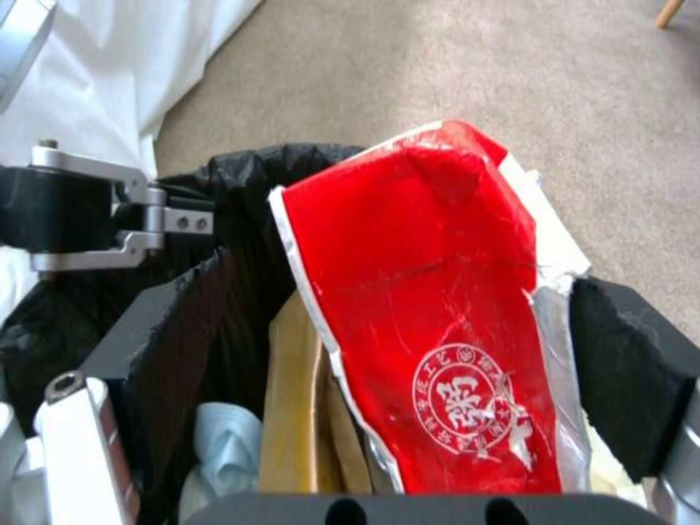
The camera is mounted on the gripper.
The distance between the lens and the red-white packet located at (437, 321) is 4.5 inches.
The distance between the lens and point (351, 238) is 4.7 inches.
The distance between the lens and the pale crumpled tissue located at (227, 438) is 9.1 inches.
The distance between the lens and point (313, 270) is 4.8 inches.
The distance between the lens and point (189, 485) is 9.0 inches.
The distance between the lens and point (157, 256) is 7.8 inches.
